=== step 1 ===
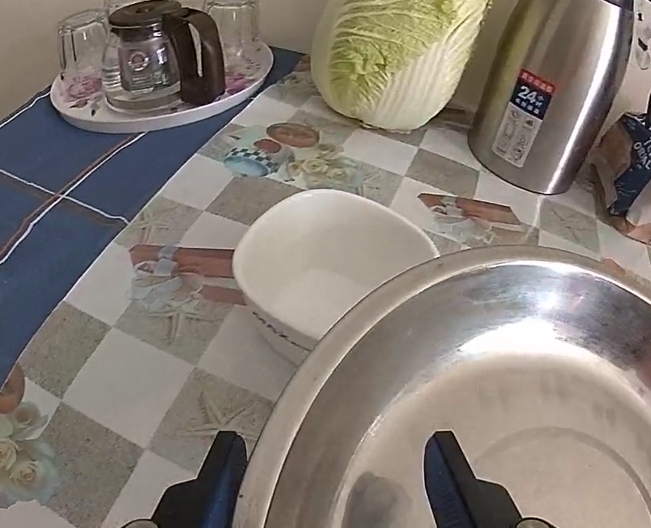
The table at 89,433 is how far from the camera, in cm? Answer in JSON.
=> {"estimate_cm": 24.0}
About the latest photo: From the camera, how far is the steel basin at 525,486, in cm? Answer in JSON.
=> {"estimate_cm": 14.0}
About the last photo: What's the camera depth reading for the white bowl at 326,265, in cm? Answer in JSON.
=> {"estimate_cm": 33.2}
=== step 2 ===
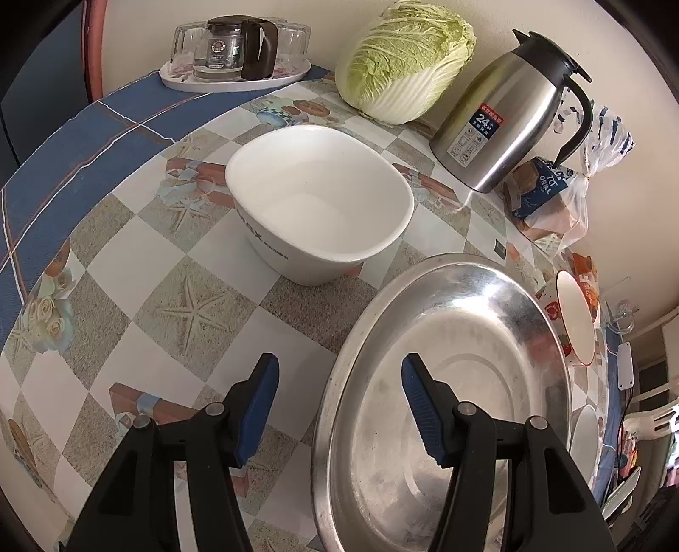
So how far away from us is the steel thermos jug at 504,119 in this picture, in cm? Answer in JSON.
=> {"estimate_cm": 22.5}
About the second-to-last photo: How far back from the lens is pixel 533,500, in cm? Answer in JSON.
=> {"estimate_cm": 13.7}
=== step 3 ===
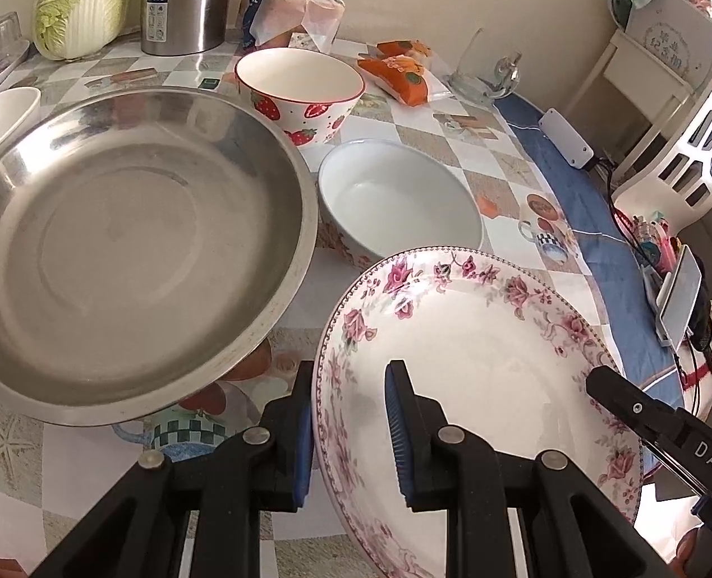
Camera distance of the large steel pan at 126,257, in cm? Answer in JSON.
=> {"estimate_cm": 16.3}
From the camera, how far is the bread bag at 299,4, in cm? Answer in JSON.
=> {"estimate_cm": 29.6}
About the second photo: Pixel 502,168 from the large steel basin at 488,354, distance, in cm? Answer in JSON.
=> {"estimate_cm": 28.5}
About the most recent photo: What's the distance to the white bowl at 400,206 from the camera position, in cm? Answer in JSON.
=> {"estimate_cm": 25.6}
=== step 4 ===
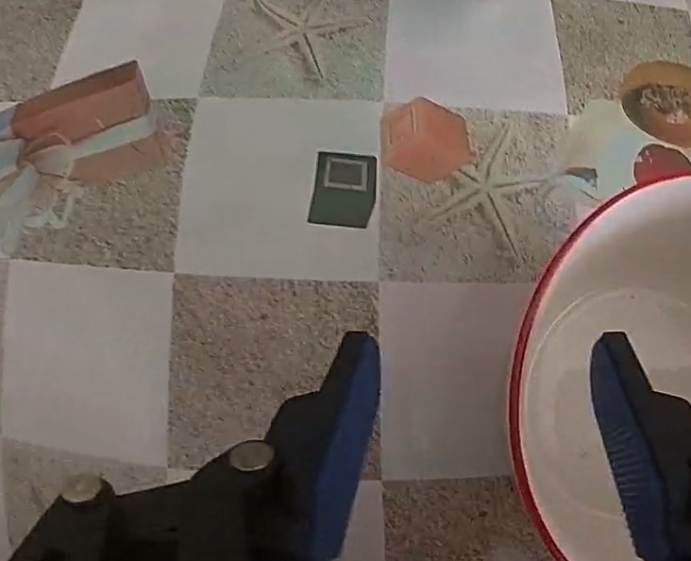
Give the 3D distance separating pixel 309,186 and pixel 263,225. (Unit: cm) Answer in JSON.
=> {"estimate_cm": 2.0}
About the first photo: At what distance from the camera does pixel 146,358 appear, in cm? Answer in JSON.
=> {"estimate_cm": 27.8}
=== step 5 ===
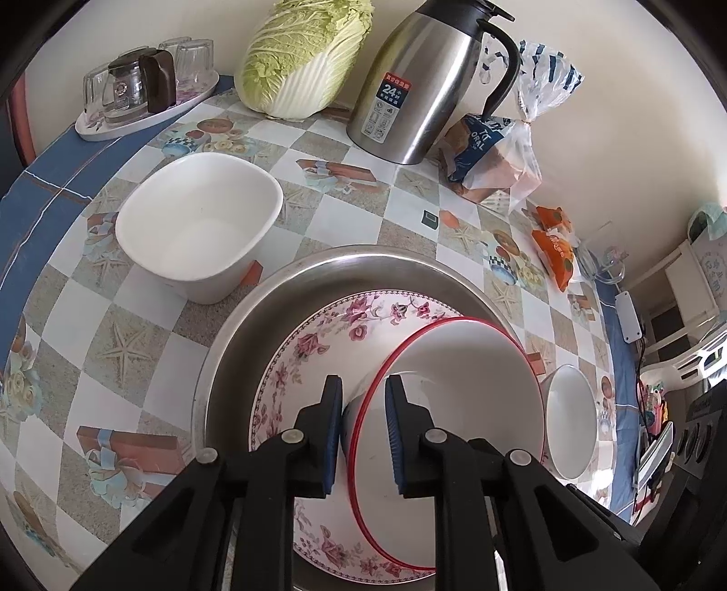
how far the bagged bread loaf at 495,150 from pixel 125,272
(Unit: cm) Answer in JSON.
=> {"estimate_cm": 41.7}
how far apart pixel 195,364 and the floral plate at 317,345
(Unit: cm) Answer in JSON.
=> {"estimate_cm": 9.4}
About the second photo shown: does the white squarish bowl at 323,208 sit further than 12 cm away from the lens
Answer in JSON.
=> {"estimate": true}
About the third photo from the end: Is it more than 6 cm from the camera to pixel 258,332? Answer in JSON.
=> {"estimate": true}
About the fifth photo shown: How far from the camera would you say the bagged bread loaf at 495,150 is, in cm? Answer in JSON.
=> {"estimate_cm": 28.0}
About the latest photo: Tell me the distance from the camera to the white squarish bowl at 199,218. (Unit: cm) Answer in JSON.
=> {"estimate_cm": 20.6}
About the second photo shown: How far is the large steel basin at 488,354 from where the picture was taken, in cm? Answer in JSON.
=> {"estimate_cm": 16.5}
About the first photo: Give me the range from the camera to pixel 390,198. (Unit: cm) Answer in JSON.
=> {"estimate_cm": 40.3}
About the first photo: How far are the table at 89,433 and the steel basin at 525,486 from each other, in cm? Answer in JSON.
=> {"estimate_cm": 23.5}
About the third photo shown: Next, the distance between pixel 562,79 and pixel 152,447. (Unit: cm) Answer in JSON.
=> {"estimate_cm": 88.2}
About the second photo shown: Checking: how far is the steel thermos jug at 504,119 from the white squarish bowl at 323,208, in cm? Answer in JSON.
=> {"estimate_cm": 26.9}
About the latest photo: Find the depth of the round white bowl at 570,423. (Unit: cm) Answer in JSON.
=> {"estimate_cm": 22.7}
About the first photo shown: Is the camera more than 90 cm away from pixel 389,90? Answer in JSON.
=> {"estimate": false}
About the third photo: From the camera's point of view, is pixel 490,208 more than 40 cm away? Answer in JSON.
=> {"estimate": false}
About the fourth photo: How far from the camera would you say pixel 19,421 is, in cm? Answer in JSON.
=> {"estimate_cm": 17.6}
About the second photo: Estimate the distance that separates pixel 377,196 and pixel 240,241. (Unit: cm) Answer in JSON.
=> {"estimate_cm": 10.5}
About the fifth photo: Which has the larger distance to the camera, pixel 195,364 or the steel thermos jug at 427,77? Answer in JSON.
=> {"estimate": "steel thermos jug at 427,77"}
